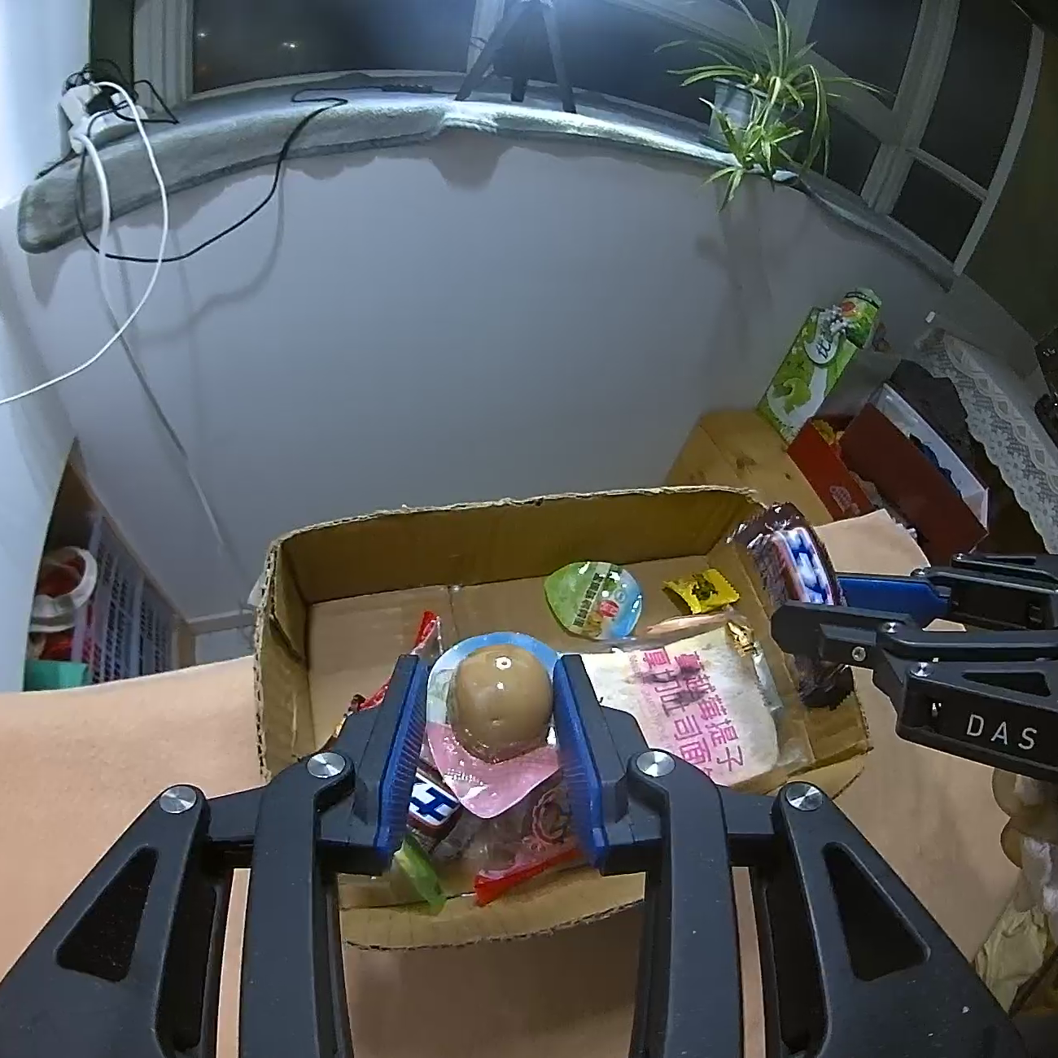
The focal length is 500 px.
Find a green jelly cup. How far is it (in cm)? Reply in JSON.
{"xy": [594, 599], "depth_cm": 24.7}
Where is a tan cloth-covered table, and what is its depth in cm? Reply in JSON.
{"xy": [93, 774], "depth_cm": 17.4}
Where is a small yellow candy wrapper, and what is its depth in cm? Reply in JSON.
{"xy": [700, 591], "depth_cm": 26.5}
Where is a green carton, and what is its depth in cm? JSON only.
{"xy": [818, 359], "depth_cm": 67.5}
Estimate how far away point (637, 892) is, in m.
0.141
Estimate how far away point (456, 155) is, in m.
0.373
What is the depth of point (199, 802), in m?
0.063
